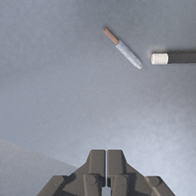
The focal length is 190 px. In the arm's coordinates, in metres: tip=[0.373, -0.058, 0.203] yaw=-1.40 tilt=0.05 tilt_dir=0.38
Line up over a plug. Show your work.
Plug: pixel (124, 50)
Where the gripper would land: (107, 59)
Gap right in the image: about 0.015 m
Gap up in the image: about 0.013 m
Image right, in the arm's axes = (cos(yaw), sin(yaw)) = (cos(-1.40), sin(-1.40)) = (0.170, -0.985)
Image up, in the arm's axes = (-sin(yaw), cos(yaw)) = (0.985, 0.170)
Move = gap right * image right + gap up * image up = 0.015 * (0.170, -0.985) + 0.013 * (0.985, 0.170) = (0.015, -0.013) m
New position = tip + move = (0.373, -0.058) + (0.015, -0.013) = (0.388, -0.071) m
Length of the move = sqrt(0.015^2 + (-0.013)^2) = 0.01985 m
Already lined up (within 0.02 m)? 0.01985 < 0.02, so yes
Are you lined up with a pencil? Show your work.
Pencil: pixel (192, 58)
Where the gripper would land: (107, 59)
Gap right in the image: about 0.081 m
Gap up in the image: about 0.006 m
Image right, in the arm's axes = (cos(yaw), sin(yaw)) = (cos(-1.40), sin(-1.40)) = (0.170, -0.985)
Image up, in the arm's axes = (-sin(yaw), cos(yaw)) = (0.985, 0.170)
Move = gap right * image right + gap up * image up = 0.081 * (0.170, -0.985) + 0.006 * (0.985, 0.170) = (0.020, -0.079) m
New position = tip + move = (0.373, -0.058) + (0.020, -0.079) = (0.393, -0.137) m
Length of the move = sqrt(0.020^2 + (-0.079)^2) = 0.081 m
Lined up (within 0.02 m)? 0.081 >= 0.02, so no
